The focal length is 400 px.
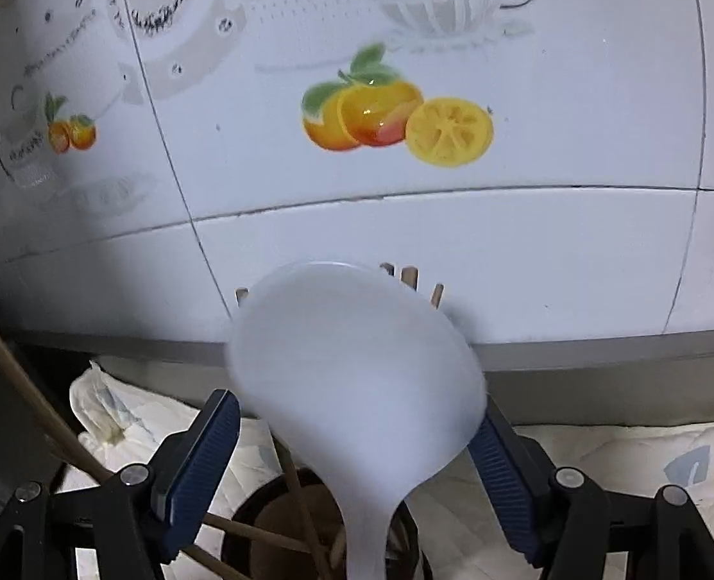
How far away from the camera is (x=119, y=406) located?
362mm

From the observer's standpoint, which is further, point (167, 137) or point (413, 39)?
point (167, 137)

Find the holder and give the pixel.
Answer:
(421, 566)

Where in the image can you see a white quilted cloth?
(700,476)

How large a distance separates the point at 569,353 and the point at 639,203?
0.354 ft

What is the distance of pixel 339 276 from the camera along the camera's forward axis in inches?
4.10

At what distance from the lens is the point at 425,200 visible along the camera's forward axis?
0.698ft

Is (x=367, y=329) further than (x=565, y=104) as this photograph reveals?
No

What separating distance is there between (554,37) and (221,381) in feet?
1.073

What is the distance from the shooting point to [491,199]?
20.3 centimetres

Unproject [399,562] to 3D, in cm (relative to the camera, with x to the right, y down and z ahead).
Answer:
(2.1, 13.2, 15.8)

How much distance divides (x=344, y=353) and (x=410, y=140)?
0.441 feet

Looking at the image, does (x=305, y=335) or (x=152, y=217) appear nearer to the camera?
(x=305, y=335)

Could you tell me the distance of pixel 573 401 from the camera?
0.238 meters

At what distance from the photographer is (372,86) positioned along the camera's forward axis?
18.2cm

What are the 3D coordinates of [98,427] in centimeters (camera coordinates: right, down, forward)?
(-28.4, 15.2, 34.6)

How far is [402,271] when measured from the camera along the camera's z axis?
24.1cm

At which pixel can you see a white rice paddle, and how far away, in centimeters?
[354, 360], 10.5 centimeters

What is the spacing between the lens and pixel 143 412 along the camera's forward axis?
35.7cm

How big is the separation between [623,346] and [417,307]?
20.8 cm
